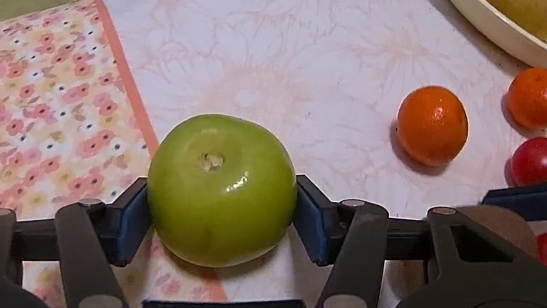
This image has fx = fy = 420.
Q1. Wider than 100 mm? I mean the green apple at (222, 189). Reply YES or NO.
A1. NO

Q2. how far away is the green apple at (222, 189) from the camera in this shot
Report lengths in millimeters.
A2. 125

